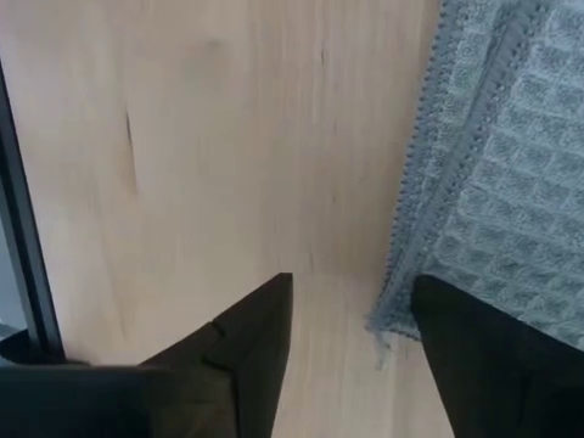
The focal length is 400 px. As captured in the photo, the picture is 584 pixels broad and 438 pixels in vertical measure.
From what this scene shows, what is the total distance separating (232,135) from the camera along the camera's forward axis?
10.1cm

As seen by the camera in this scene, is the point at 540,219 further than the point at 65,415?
Yes

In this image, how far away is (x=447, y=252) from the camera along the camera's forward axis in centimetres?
9.0

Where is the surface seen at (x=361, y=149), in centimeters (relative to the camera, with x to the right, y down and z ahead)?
(1.6, -1.6, 8.9)

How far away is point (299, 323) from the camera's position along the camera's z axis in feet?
0.360

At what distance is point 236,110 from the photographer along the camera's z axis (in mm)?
98

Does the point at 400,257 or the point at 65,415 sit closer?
the point at 65,415

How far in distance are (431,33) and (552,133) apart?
0.032 m

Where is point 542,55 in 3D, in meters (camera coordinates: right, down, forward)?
(0.049, -0.032, 0.072)

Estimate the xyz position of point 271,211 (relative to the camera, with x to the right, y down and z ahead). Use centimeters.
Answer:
(-0.5, -0.2, 10.3)

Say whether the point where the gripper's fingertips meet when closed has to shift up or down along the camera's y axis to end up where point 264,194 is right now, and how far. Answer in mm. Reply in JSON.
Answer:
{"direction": "up", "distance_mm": 25}

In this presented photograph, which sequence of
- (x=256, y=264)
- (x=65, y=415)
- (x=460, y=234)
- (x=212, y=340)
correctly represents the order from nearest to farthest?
(x=65, y=415), (x=212, y=340), (x=460, y=234), (x=256, y=264)

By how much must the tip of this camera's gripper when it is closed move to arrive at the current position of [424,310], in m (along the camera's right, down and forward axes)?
(0.012, 0.004, -0.013)

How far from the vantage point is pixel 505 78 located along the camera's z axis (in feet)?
0.247

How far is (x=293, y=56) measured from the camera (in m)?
0.089

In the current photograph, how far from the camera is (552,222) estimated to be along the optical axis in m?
0.079

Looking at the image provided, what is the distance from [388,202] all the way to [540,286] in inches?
1.55

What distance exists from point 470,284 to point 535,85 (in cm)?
4.6

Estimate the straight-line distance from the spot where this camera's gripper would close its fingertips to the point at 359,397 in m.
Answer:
0.032

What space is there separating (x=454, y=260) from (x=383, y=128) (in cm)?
3.5

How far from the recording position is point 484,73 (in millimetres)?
77

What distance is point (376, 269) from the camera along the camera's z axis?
97mm

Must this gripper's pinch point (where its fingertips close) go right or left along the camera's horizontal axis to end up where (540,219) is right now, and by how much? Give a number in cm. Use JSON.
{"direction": "right", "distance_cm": 3.3}

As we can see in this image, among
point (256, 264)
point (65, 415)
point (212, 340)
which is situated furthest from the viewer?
point (256, 264)

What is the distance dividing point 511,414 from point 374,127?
0.061 meters

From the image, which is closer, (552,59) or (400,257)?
(552,59)

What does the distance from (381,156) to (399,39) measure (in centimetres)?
2.5
